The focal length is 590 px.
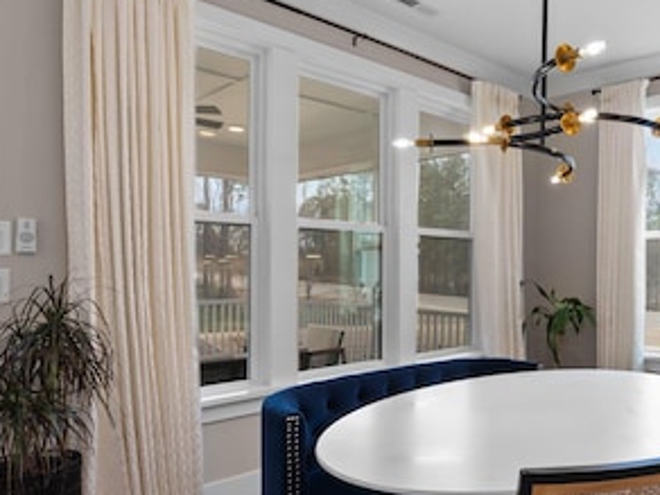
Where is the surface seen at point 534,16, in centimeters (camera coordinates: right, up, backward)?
(128, 143, -352)

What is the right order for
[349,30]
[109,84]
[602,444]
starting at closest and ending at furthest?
[602,444]
[109,84]
[349,30]

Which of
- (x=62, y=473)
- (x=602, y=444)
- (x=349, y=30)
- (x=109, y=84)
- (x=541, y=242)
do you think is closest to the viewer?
(x=602, y=444)

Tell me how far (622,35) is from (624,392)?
2555 mm

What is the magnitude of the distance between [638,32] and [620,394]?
8.46 ft

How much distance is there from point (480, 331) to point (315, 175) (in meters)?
1.67

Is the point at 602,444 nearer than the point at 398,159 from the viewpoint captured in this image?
Yes

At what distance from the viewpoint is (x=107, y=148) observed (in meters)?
2.81

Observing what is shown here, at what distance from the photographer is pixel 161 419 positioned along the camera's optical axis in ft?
9.43

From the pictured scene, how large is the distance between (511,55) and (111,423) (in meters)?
3.38

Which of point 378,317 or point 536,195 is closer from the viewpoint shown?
point 378,317

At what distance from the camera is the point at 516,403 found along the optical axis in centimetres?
207

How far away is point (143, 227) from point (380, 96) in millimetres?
1813

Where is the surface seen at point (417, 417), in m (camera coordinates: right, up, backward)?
(0.31, -0.58, -1.99)

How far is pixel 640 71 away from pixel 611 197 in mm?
946

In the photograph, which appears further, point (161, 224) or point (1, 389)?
point (161, 224)

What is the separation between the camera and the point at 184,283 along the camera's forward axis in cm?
297

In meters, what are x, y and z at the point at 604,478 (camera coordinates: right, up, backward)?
(0.59, -0.50, -1.15)

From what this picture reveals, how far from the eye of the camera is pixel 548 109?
2.03 metres

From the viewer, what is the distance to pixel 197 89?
11.1ft

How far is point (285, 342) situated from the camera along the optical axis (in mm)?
3402

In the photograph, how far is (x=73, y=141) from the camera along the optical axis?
2.77m

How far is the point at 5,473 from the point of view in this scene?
2.33m
